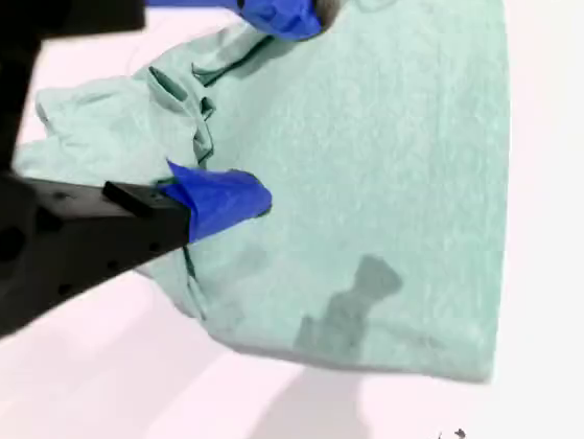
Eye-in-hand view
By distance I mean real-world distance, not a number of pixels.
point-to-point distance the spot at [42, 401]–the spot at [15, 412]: 15 mm
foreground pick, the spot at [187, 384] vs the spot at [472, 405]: the spot at [472, 405]
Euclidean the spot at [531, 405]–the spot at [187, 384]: 120 mm
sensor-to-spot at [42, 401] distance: 204 mm
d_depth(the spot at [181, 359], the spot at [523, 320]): 45 mm
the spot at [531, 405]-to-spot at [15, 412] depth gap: 76 mm
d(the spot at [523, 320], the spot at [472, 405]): 32 mm
